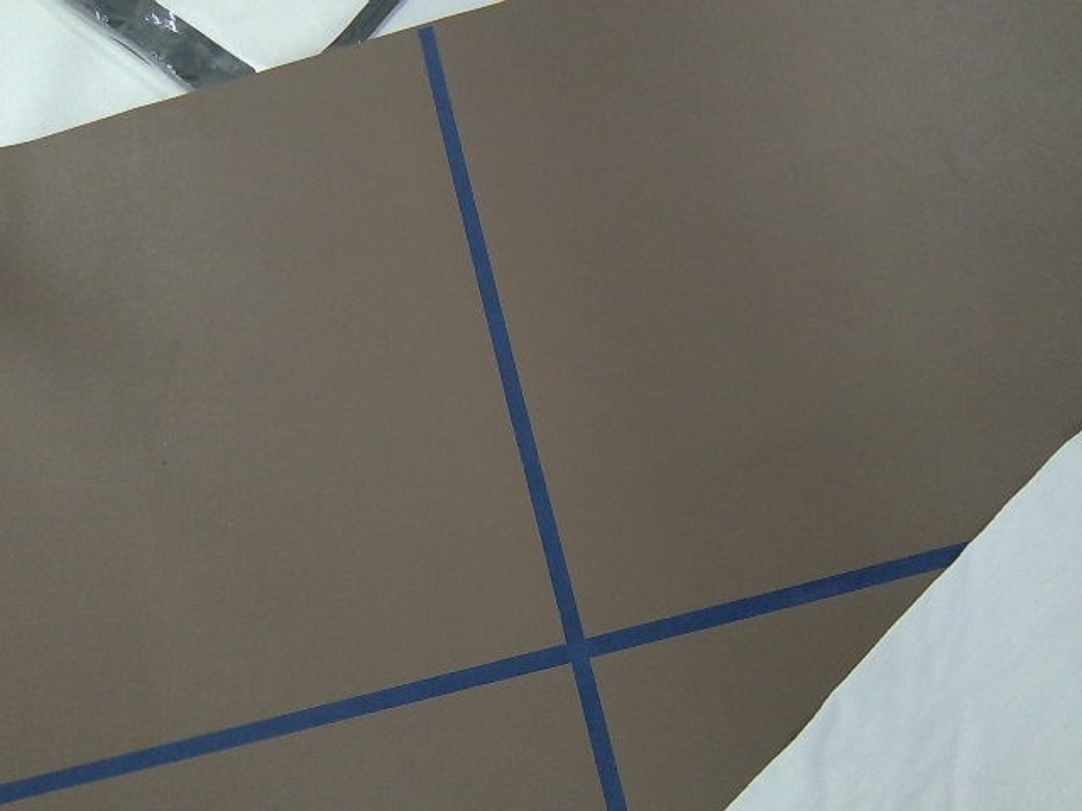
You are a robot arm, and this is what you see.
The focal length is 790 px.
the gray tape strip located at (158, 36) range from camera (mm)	646
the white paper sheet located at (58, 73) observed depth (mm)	646
